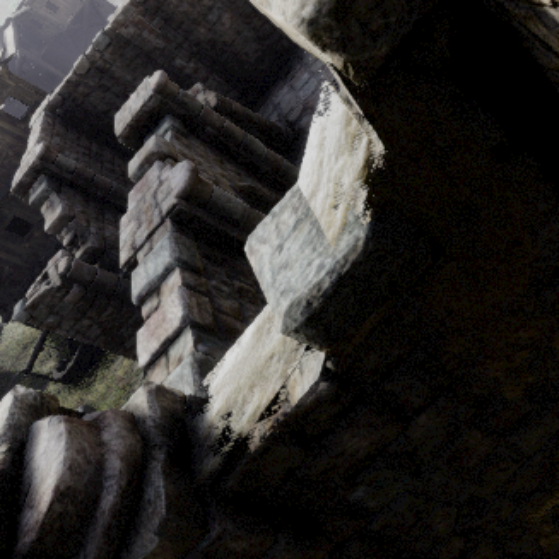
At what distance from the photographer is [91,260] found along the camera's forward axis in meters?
16.5

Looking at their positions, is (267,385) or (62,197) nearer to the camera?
(267,385)

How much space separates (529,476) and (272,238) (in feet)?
10.2

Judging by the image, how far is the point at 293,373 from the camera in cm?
324

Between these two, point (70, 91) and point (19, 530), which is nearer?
point (19, 530)

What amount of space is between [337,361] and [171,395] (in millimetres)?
1342

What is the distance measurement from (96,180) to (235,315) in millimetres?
12996

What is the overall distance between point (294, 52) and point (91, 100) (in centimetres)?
814

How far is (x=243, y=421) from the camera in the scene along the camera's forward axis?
10.6ft

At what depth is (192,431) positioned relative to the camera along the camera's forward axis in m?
3.64

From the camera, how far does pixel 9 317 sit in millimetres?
26650

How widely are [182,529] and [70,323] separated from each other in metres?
12.1

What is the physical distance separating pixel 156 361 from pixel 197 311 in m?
0.66

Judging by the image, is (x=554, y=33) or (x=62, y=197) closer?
(x=554, y=33)

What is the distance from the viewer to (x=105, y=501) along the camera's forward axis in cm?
320

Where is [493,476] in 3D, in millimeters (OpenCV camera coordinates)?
(1647, 1463, 4310)

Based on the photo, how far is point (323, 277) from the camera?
2.58 m

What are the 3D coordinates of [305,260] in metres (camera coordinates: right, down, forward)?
(0.14, -0.11, 2.72)

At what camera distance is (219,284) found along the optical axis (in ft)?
24.3

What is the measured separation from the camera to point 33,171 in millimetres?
17278

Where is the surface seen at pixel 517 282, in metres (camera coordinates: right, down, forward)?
(1.36, 0.01, 3.02)

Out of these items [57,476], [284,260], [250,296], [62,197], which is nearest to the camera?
[284,260]

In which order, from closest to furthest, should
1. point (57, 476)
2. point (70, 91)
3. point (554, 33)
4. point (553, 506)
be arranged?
point (554, 33), point (57, 476), point (553, 506), point (70, 91)
